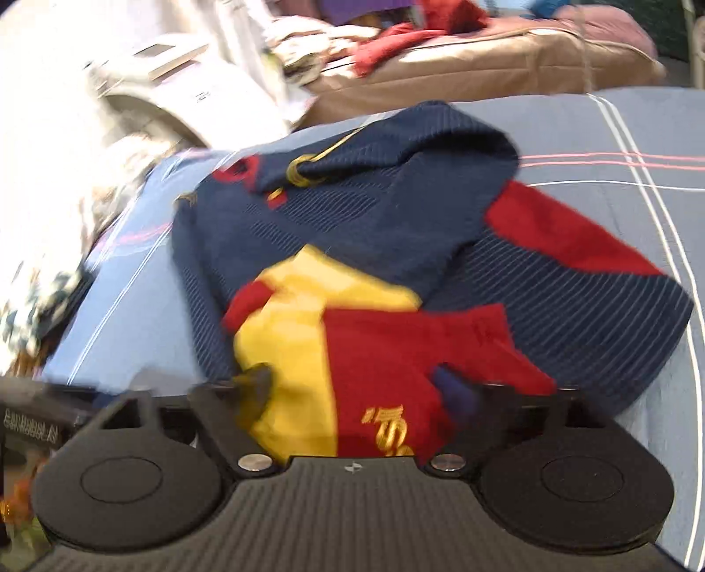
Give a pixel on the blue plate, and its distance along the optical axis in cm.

There isn't a blue plate in this view.

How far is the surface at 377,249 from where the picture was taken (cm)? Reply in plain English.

Maybe 23.4 centimeters.

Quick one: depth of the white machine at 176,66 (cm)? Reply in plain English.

The white machine at 176,66 sits about 76.3 centimeters away.

